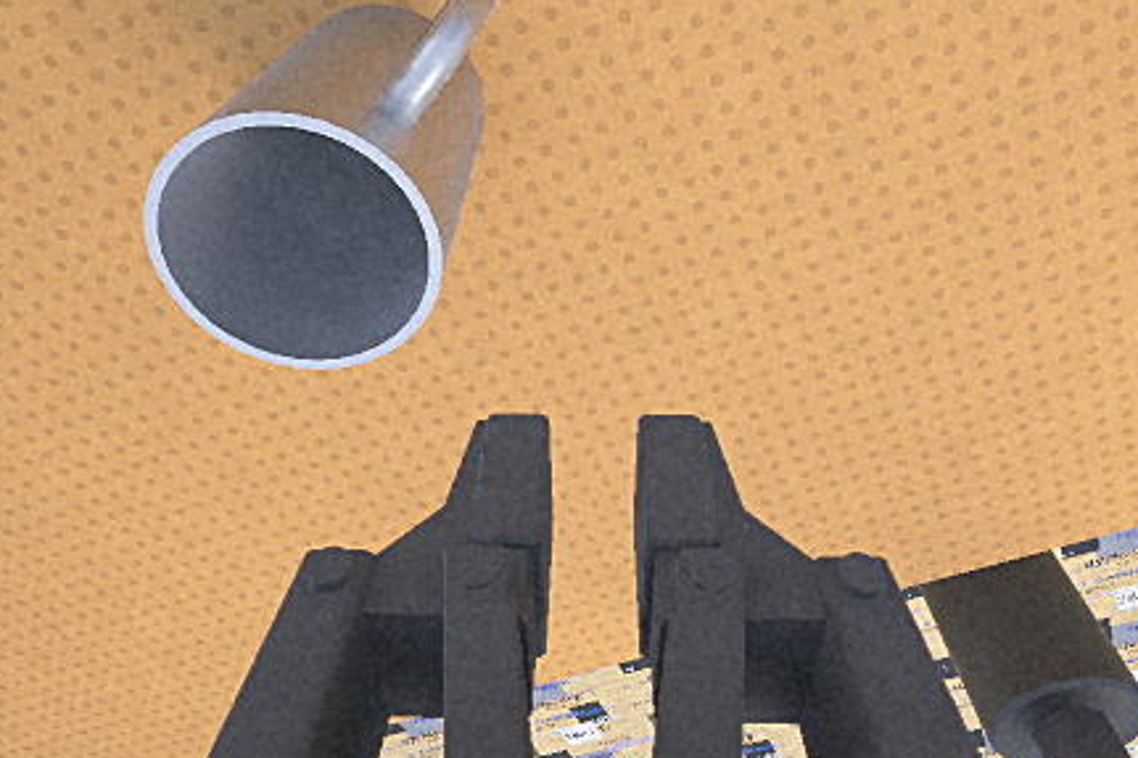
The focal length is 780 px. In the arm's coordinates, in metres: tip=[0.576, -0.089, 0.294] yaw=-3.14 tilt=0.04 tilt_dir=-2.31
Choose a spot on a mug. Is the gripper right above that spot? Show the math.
Mug: pixel (315, 207)
Spot straight below the gripper: (579, 67)
Gap right in the image ~ -0.090 m
Gap up in the image ~ -0.037 m
Image right, in the arm's axes = (cos(yaw), sin(yaw)) = (cos(-3.14), sin(-3.14)) = (-1.000, -0.002)
Image up, in the arm's axes = (-sin(yaw), cos(yaw)) = (0.002, -1.000)
Move = gap right * image right + gap up * image up = -0.090 * (-1.000, -0.002) + (-0.037) * (0.002, -1.000) = (0.090, 0.037) m
Target = tip + move = (0.576, -0.089) + (0.090, 0.037) = (0.666, -0.052) m
Distance to move = sqrt(0.090**2 + 0.037**2) = 0.097 m
Lined up (within 0.02 m)? 0.097 >= 0.02, so no
